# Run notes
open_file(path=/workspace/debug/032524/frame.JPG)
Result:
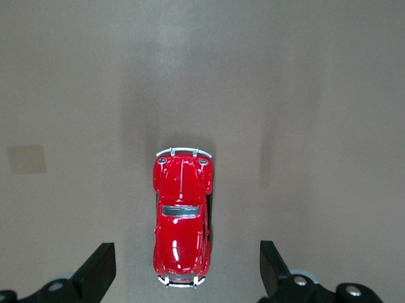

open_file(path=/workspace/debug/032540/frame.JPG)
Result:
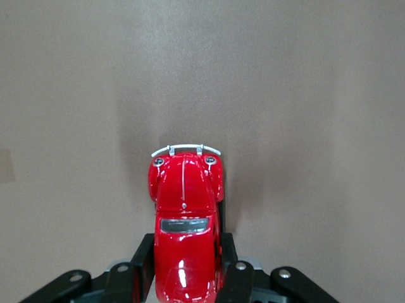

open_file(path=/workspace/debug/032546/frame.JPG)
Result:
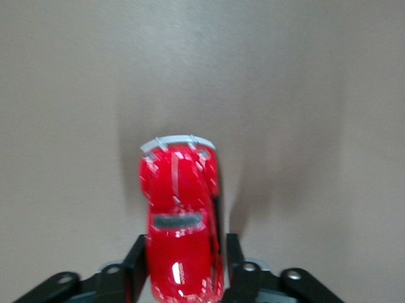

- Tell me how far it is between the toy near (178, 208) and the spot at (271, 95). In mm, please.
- About 83 mm
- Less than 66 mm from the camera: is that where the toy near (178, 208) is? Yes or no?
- No
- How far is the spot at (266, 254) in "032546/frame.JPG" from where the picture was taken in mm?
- About 155 mm
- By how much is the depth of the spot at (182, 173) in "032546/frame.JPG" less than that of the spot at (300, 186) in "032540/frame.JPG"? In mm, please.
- 22 mm
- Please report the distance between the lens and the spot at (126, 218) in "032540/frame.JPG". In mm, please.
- About 163 mm
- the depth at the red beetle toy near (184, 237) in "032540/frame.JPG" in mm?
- About 128 mm
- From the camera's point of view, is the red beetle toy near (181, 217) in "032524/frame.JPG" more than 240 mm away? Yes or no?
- No
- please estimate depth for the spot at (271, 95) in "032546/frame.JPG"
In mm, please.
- About 143 mm
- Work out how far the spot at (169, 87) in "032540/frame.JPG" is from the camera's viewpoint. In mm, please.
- About 152 mm
